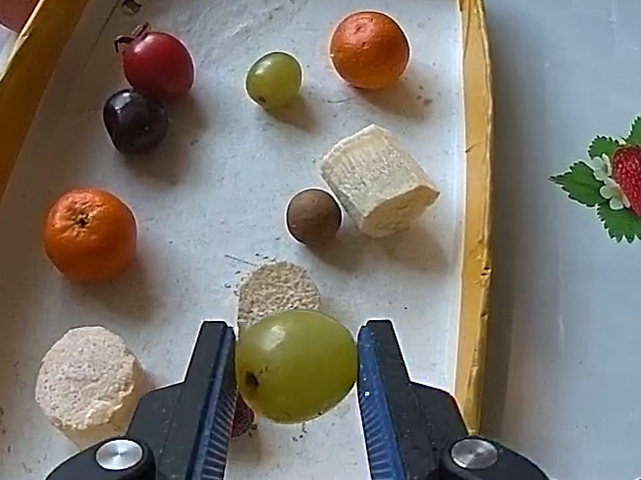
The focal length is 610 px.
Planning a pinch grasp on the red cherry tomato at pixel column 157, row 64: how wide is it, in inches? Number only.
1.2

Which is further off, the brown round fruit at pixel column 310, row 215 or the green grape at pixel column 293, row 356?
brown round fruit

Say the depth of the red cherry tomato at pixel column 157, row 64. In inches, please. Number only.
10.0

